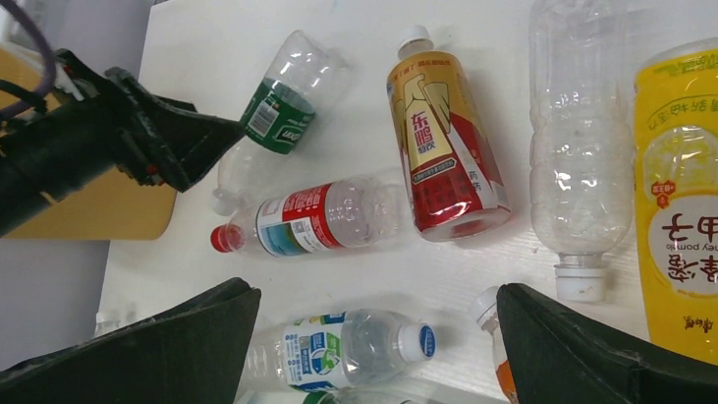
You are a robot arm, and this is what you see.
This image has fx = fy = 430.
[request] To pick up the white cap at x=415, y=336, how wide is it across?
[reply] 3.1 cm
